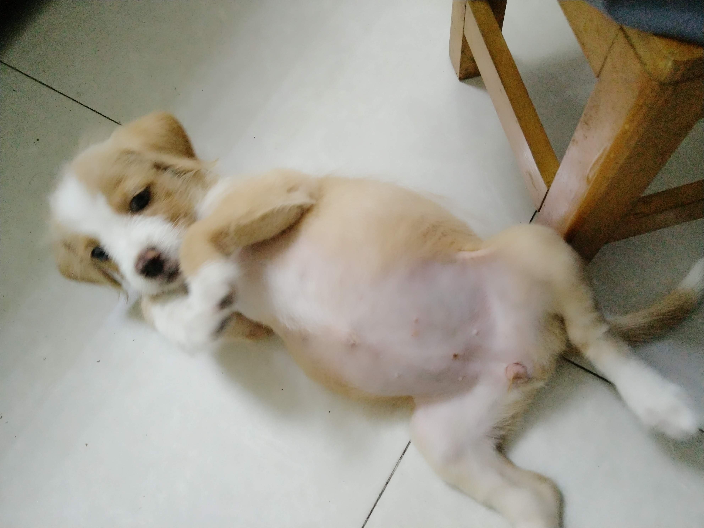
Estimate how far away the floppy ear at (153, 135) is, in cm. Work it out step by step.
Endpoints: (110, 138), (195, 155)
Real span: about 7.9 cm
Apparent span = sqrt((195 - 110)^2 + (155 - 138)^2) = 87 px
Focal length: about 550 px
Depth = focal length * real span / apparent span = 550 * 7.9 / 87 = 49.9 cm
